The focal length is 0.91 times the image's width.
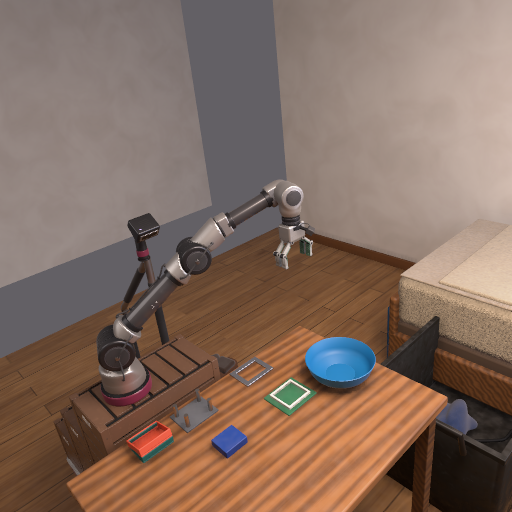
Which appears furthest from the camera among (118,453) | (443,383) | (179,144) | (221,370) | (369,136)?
(179,144)

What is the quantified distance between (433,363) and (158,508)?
6.026 ft

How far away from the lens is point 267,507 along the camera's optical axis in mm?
1324

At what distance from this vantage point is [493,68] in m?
2.966

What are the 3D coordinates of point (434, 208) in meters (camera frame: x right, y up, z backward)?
(1.388, 0.369, -3.634)

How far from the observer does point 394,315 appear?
9.014 ft

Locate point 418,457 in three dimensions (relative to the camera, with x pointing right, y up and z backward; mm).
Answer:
(608, -754, -1747)

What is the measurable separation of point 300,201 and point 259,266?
2845mm

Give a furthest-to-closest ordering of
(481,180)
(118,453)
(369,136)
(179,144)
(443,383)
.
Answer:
(179,144), (369,136), (481,180), (443,383), (118,453)

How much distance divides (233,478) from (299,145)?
3.499 meters

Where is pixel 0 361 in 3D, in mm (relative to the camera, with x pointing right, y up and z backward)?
(-1882, -777, -3442)

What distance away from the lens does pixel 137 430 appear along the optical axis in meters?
1.648

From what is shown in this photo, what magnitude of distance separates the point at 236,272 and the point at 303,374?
8.378 feet

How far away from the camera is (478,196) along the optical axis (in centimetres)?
334.4

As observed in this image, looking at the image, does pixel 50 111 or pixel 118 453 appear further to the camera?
pixel 50 111

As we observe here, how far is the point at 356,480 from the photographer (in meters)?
1.371

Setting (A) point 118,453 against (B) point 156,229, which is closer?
(A) point 118,453

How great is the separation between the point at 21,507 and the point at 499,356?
250.6 cm

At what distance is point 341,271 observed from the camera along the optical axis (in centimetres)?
412.6

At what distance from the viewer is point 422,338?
8.071 ft

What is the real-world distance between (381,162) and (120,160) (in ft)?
9.162

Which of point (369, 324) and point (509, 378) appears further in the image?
point (369, 324)

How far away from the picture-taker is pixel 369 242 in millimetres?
4239
